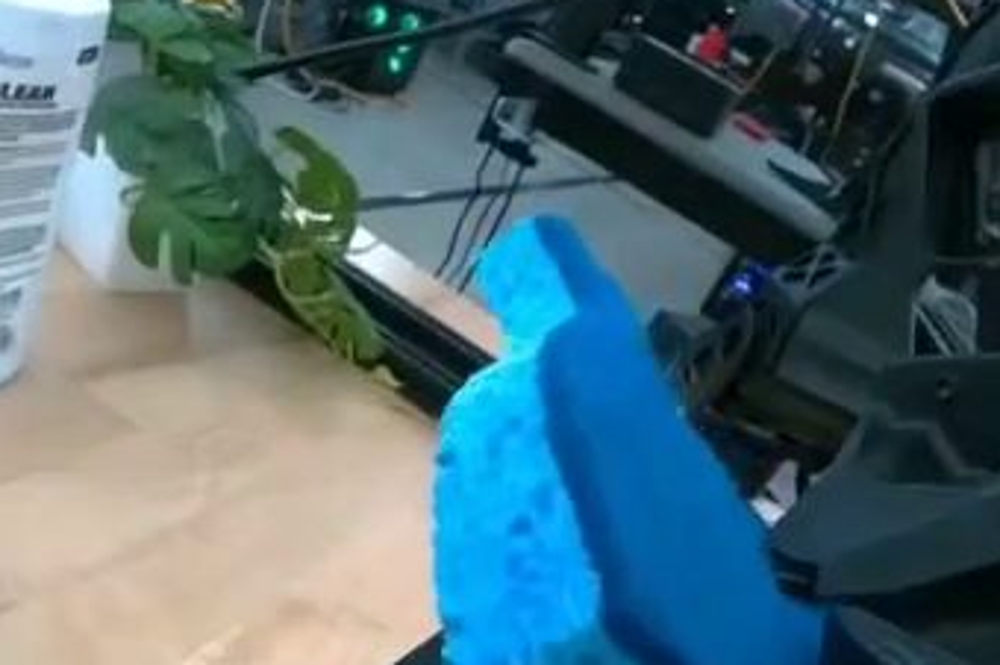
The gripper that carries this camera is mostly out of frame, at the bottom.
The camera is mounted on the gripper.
In gripper-forward terms, how far away is the white bottle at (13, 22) from the tips? Measure in metres. Digits only.
0.215
which direction should the robot hand go, and how much, to face the white bottle straight on
Measure in metres. Digits only. Positive means left and down.
0.177, -0.087
Sideways, where's the blue sponge compared to the fingertips? Measure in metres. Digits only. Count left as positive.
0.005
